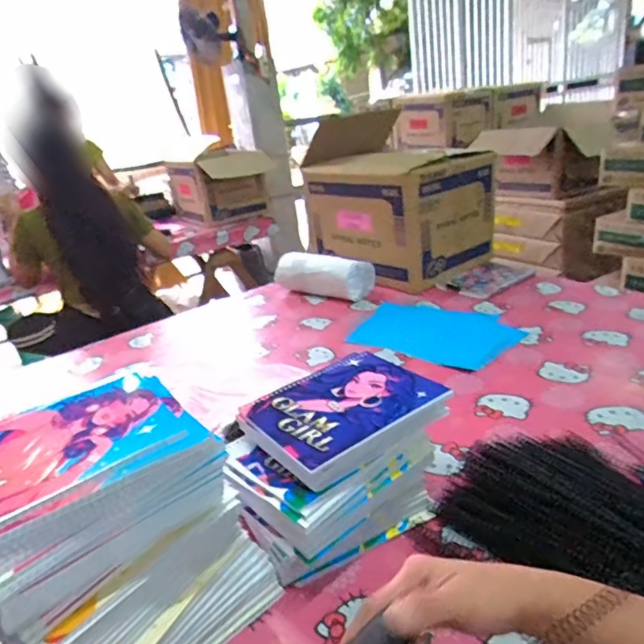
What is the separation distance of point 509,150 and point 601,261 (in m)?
0.699

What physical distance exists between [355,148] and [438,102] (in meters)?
1.325

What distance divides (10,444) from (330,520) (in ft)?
0.991

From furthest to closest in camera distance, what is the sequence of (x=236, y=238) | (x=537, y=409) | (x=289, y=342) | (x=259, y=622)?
(x=236, y=238) → (x=289, y=342) → (x=537, y=409) → (x=259, y=622)

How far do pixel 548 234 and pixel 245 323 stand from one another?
1.626 meters

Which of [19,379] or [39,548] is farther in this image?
[19,379]

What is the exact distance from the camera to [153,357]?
3.815 feet

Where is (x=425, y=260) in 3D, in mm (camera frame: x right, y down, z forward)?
(255, -151, 1272)

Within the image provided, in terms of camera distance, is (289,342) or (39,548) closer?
(39,548)

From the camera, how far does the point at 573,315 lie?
1.097m

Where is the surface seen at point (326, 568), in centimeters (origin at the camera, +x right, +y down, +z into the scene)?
(0.6, 27.3, 57.3)

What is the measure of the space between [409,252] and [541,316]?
1.093ft

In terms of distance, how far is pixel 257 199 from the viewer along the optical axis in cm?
234.4

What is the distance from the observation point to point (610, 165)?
1852 millimetres

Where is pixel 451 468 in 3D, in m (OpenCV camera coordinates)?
(0.175, 0.197, 0.697)

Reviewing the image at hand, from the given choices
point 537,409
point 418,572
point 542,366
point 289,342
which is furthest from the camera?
point 289,342

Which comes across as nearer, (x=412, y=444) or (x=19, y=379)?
(x=412, y=444)

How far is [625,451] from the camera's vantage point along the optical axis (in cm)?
67.4

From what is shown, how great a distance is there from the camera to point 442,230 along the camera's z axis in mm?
1257

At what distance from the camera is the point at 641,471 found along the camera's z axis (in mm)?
638

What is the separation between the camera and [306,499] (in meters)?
0.509

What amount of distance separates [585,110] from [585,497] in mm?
2034

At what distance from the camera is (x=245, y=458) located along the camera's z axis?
579mm
